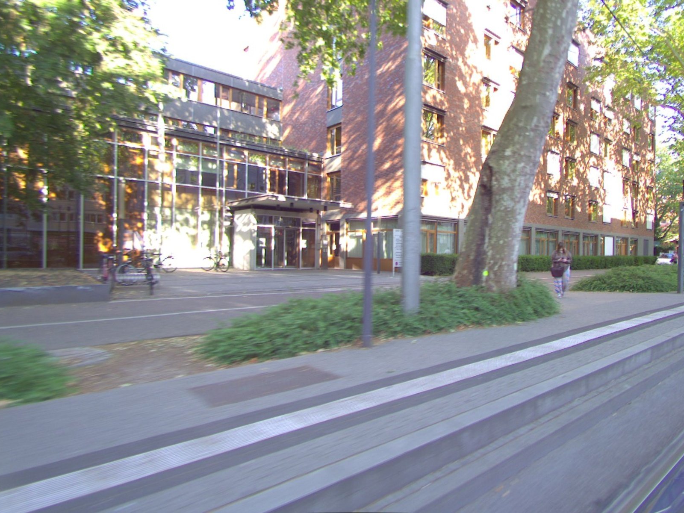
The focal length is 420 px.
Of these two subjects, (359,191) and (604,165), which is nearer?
(359,191)

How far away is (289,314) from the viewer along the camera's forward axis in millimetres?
6470

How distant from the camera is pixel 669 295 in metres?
11.3

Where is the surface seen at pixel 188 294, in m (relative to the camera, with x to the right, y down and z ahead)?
(-4.19, 1.01, 11.83)

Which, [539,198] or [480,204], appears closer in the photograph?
[480,204]

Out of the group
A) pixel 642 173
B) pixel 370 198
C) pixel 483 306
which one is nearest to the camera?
pixel 370 198

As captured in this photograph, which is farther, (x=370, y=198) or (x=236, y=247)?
(x=236, y=247)

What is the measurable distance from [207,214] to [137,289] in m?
12.7

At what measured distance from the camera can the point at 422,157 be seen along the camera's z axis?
6.60 meters

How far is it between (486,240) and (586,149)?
35.0 metres

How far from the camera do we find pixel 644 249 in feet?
152

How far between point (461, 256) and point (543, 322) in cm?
203

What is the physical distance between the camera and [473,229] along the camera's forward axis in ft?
26.9

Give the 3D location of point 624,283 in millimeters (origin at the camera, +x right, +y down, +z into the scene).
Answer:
(9849, 897, 14399)

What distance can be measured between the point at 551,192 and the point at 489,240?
28378 mm

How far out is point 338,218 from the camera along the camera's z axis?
89.6 ft

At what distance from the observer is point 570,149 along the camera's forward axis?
34.5 metres

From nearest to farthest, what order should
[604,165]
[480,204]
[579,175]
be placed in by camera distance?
[480,204]
[579,175]
[604,165]

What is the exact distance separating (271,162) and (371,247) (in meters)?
22.4

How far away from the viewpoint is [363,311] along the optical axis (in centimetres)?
622

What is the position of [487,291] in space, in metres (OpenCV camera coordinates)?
(2.61, 0.60, 7.48)

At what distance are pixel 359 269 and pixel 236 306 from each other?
1495cm

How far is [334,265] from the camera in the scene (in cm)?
2794
